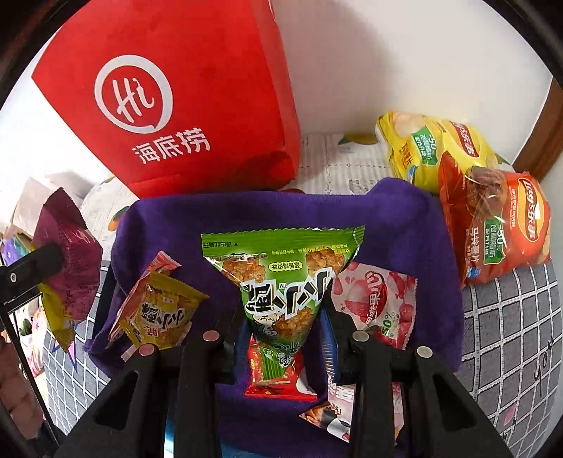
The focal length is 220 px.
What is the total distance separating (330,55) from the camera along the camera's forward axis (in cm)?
17.3

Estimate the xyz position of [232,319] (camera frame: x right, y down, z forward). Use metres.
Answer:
(-0.024, 0.035, 0.090)

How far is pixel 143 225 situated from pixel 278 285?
0.220m

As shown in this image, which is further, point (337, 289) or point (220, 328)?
point (337, 289)

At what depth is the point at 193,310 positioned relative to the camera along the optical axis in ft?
0.572

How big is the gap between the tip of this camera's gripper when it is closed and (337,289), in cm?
4.7

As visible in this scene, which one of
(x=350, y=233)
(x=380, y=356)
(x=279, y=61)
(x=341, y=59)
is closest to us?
(x=380, y=356)

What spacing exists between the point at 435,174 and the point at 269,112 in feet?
0.533

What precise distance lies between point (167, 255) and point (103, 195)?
11.24 inches

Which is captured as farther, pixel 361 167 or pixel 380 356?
pixel 361 167

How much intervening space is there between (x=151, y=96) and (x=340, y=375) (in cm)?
20.5

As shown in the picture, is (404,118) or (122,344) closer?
(122,344)

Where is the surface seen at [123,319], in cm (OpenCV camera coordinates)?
(-14.8, 7.2, 14.8)

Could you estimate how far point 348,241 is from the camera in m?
0.101

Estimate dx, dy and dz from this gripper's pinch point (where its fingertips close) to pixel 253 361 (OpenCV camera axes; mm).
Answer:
(-24, 50, 8)

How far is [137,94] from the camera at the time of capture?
11.0cm

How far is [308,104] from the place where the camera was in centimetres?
23.8

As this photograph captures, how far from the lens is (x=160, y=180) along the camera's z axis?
0.215 meters

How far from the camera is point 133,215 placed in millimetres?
218

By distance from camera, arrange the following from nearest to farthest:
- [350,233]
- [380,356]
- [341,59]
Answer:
[380,356], [350,233], [341,59]

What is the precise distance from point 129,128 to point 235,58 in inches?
4.71

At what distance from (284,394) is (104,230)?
0.359m

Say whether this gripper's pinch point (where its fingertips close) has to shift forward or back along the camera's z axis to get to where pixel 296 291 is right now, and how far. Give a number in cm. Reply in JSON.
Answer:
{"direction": "back", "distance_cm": 3.7}

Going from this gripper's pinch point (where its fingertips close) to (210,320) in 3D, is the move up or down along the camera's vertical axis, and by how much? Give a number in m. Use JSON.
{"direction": "down", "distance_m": 0.035}

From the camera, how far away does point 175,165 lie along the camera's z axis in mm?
191

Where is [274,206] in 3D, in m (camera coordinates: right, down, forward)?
(-0.010, -0.029, 0.188)

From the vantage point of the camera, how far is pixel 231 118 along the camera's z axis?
0.471ft
